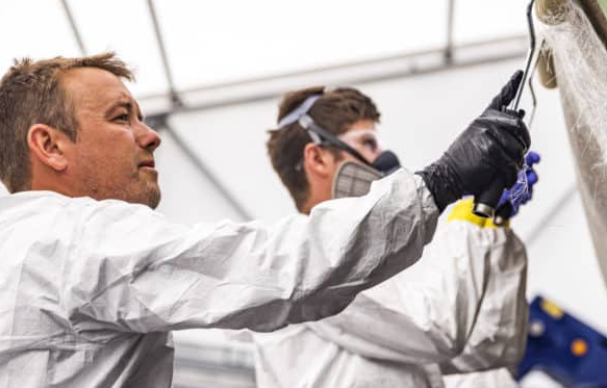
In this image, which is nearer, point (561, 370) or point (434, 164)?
point (434, 164)

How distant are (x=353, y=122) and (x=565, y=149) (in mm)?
4577

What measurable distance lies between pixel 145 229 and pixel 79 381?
236 millimetres

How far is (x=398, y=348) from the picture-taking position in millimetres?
2006

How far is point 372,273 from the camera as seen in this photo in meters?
1.28

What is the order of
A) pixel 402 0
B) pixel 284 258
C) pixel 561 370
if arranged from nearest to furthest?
pixel 284 258
pixel 561 370
pixel 402 0

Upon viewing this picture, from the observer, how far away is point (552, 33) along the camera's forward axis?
1.60m

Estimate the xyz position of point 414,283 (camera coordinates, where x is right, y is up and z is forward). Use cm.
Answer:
(21, -17, 206)

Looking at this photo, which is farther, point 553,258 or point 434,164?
point 553,258

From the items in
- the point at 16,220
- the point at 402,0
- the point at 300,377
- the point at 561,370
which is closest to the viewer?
the point at 16,220

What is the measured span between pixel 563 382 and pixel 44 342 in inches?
129

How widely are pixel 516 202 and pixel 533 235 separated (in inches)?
194

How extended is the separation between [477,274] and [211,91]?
4600 mm

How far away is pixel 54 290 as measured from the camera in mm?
1413

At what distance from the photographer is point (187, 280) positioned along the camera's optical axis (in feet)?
4.32

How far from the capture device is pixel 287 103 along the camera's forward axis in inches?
103

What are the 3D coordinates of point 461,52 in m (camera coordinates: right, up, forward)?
(0.95, 0.85, 6.57)

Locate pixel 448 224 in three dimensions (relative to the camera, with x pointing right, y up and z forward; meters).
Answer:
(0.29, -0.06, 2.20)

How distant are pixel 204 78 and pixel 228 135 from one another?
363mm

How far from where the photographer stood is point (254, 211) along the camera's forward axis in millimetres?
6451

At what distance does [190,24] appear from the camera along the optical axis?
6133 millimetres

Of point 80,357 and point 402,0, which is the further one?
point 402,0

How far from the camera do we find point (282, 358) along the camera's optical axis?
7.19 feet
